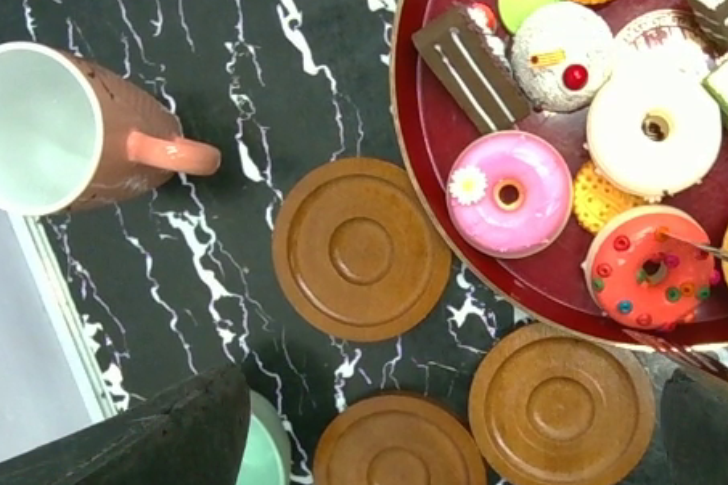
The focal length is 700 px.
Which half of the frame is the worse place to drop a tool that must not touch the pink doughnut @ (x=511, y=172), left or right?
right
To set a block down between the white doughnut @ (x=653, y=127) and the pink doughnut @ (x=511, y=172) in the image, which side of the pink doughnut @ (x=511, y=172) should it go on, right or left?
right
